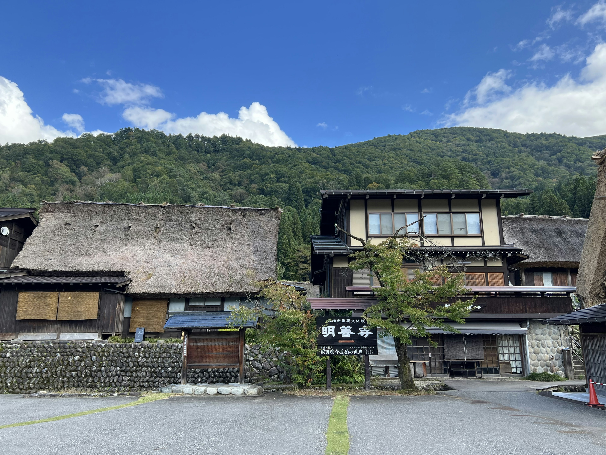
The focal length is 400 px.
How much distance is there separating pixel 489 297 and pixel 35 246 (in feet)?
67.9

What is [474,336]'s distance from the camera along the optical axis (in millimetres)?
15938

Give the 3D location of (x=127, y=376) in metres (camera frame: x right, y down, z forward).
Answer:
(-6.52, 5.52, 14.84)

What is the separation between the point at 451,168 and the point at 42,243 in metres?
46.1

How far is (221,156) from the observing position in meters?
78.4

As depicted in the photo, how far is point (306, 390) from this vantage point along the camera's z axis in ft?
40.0

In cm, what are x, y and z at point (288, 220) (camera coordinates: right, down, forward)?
(-163, -84, 4559)

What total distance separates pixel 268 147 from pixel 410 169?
30659 millimetres

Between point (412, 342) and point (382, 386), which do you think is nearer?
point (382, 386)

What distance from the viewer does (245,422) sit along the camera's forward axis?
26.0 ft

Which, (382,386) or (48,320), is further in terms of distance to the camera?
(48,320)

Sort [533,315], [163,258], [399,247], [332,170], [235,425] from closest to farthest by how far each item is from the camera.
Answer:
[235,425]
[399,247]
[533,315]
[163,258]
[332,170]

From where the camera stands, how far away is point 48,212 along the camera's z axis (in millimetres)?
21656

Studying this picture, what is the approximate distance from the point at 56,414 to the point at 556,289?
54.4 feet

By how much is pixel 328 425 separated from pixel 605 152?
10.6 meters

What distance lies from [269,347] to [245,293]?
3.17 meters

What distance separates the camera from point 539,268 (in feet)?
69.1

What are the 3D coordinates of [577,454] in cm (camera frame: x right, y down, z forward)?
(379, 313, 551)

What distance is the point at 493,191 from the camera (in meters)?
17.0

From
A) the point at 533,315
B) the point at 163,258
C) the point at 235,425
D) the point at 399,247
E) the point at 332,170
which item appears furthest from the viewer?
the point at 332,170

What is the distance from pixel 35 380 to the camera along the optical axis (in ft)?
48.7

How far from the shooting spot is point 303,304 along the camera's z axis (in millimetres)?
13188

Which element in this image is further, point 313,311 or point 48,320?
point 48,320
